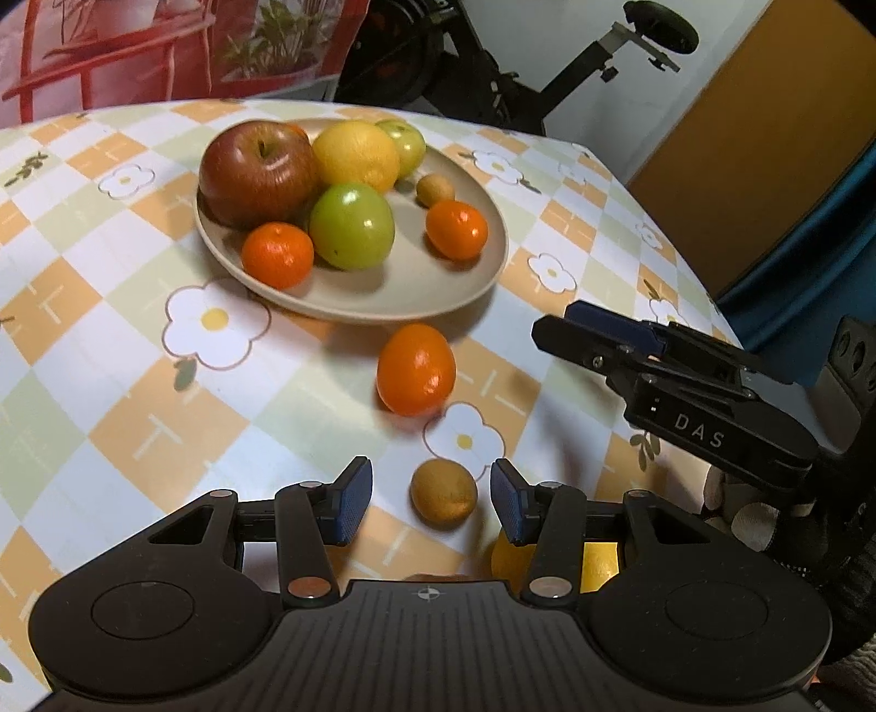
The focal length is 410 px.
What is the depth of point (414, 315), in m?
0.192
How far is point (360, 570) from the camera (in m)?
0.152
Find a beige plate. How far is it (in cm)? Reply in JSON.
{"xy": [415, 285], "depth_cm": 23.4}
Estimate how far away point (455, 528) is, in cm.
17.5
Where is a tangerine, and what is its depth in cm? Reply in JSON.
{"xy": [457, 231], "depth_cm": 23.3}
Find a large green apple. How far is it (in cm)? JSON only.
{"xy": [351, 226], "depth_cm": 18.9}
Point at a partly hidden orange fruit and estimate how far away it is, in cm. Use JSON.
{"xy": [415, 364], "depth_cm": 17.3}
